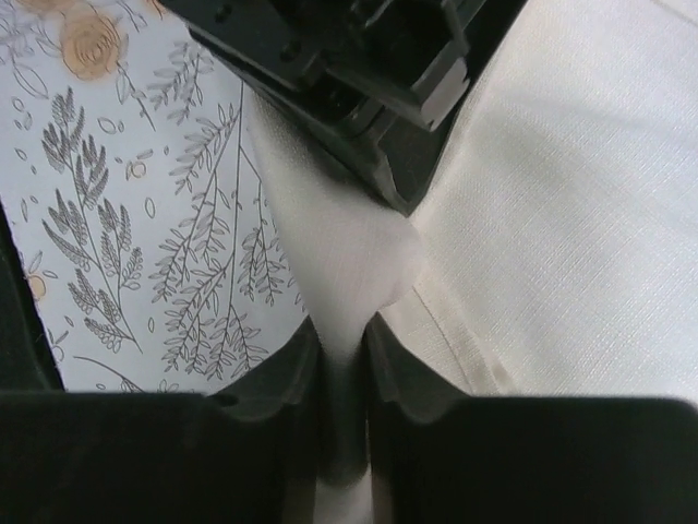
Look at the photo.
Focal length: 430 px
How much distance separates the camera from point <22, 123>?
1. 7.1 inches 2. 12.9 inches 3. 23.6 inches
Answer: 1.
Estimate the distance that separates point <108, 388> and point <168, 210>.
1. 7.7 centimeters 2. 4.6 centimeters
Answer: 1.
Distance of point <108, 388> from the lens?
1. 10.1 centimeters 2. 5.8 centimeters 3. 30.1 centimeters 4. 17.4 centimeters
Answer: 4.
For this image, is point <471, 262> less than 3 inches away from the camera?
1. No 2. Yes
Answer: 1.
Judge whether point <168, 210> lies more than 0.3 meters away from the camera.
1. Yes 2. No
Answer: 2.
